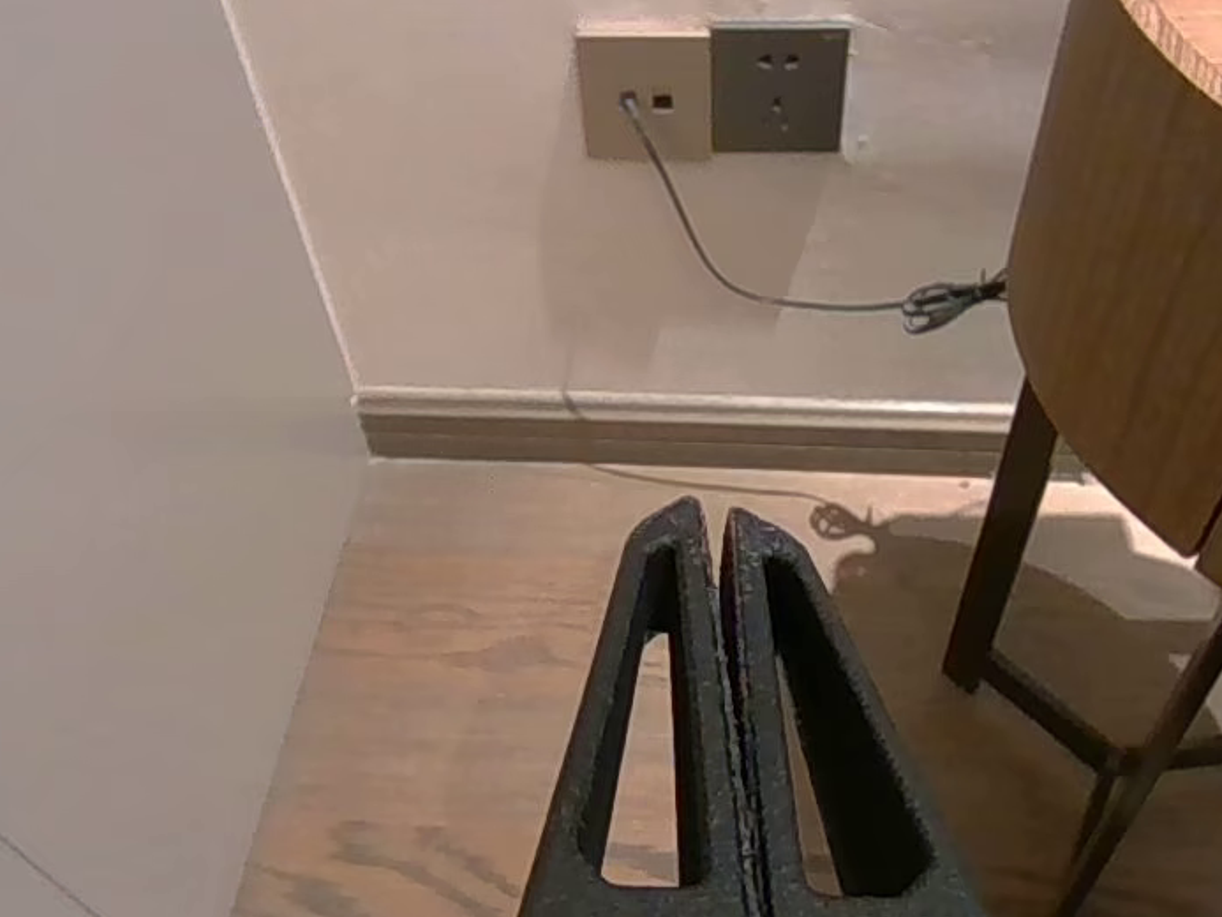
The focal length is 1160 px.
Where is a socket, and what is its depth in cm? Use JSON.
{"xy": [780, 59], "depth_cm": 71.0}
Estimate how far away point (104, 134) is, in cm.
60.6
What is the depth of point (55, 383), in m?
0.577
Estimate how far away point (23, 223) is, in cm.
54.5
